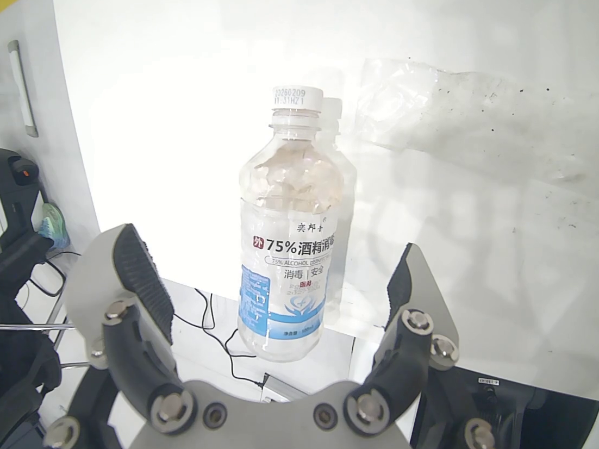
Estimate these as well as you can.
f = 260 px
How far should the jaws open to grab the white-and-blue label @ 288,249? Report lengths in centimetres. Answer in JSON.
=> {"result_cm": 5.5}
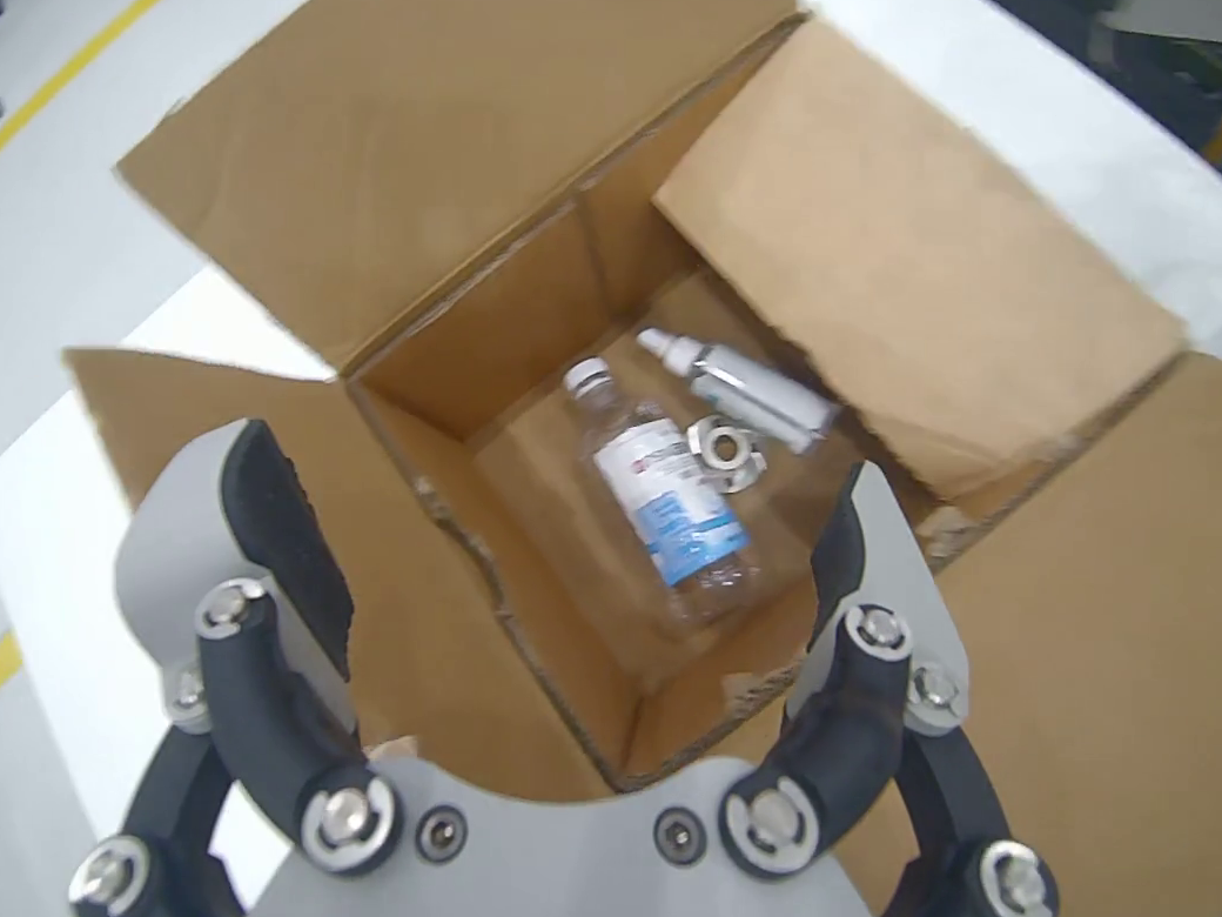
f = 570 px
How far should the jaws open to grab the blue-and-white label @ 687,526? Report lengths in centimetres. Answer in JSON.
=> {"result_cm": 5.0}
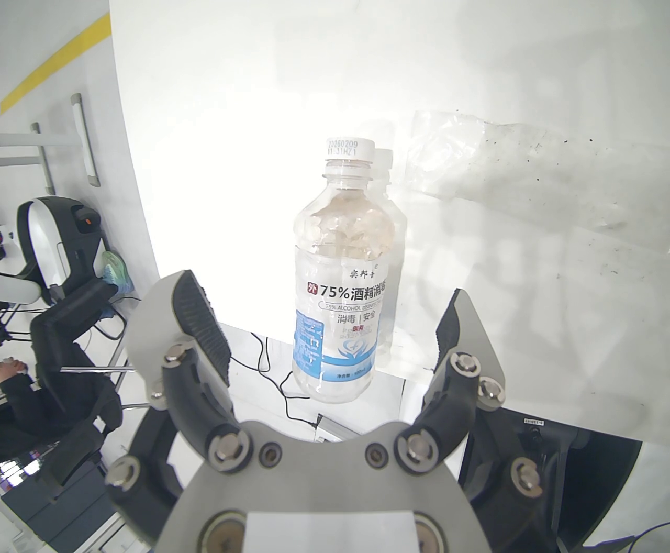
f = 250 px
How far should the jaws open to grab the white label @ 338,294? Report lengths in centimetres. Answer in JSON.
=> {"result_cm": 5.5}
